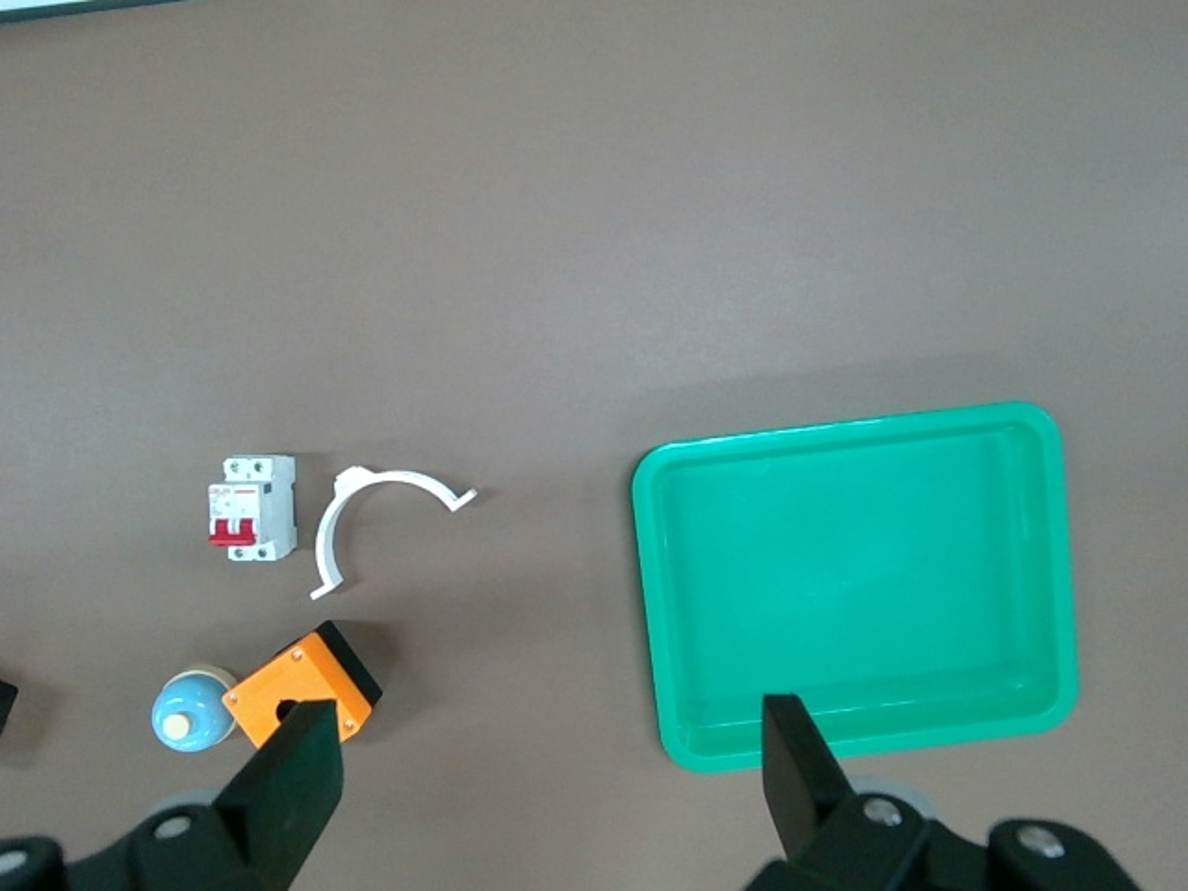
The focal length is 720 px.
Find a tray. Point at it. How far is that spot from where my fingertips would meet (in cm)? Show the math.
Where the fingertips would meet: pixel (551, 710), depth: about 16.4 cm
Tray: pixel (873, 567), depth: about 57.7 cm
Forward = object depth - fingertip depth = 57.7 - 16.4 = 41.3 cm
Right of the fingertips: about 23.2 cm
Down from the fingertips: about 3.6 cm
Distance = sqrt(forward^2 + right^2 + down^2) = sqrt(41.3^2 + 23.2^2 + 3.6^2) = 47.5 cm
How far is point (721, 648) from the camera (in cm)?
58.1
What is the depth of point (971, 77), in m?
0.55
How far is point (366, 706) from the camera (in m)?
0.54
